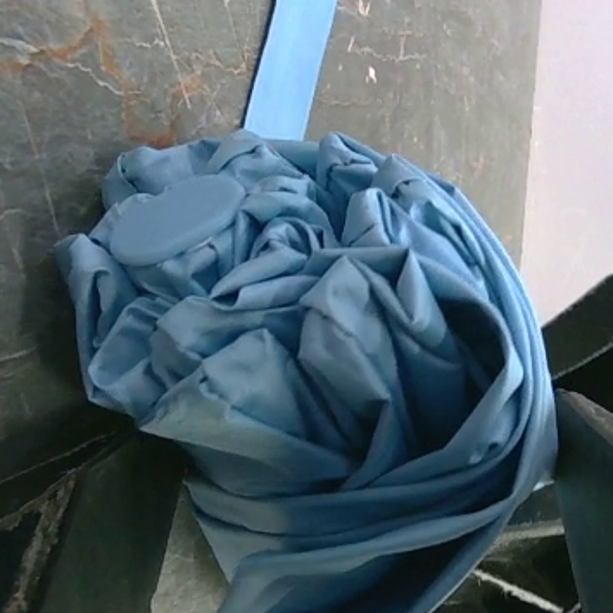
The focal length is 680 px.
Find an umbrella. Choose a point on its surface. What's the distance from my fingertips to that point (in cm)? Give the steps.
Where the fingertips would meet: pixel (365, 416), depth ≈ 14.9 cm
Umbrella: pixel (313, 411), depth ≈ 10.7 cm
Ahead = object depth − fingertip depth = 10.7 − 14.9 = -4.2 cm
Right of the fingertips ≈ -0.8 cm
Down from the fingertips ≈ -0.6 cm
Straight-line distance = √(ahead² + right² + down²) = √((-4.2)² + (-0.8)² + (-0.6)²) = 4.3 cm
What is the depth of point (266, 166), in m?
0.126
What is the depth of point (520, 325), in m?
0.116
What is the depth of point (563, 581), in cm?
19.9
